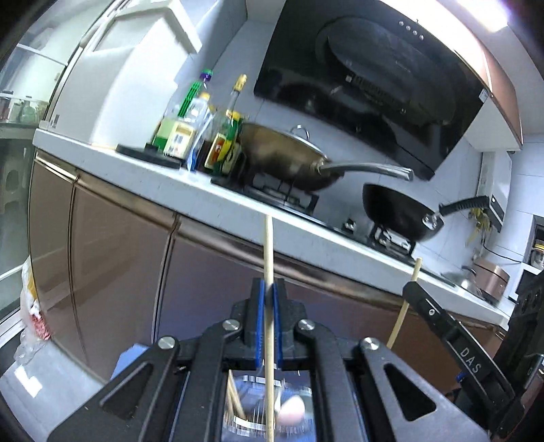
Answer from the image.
Depth of the black pan located at (398, 214) from the viewer? Answer in centimeters. 50.8 cm
Let me check the distance from the spot at pixel (250, 136) to the white countertop located at (136, 170). Answer in centimeters. 30.6 cm
Can you tell if the wok located at (282, 160) is more than 20 cm away from the camera? Answer yes or no. Yes
Looking at this photo, what's the depth of the spot at pixel (362, 311)? Answer in centimeters. 31.2 cm
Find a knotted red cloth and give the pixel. Not in this picture
Does this frame include the range hood? Answer yes or no. Yes
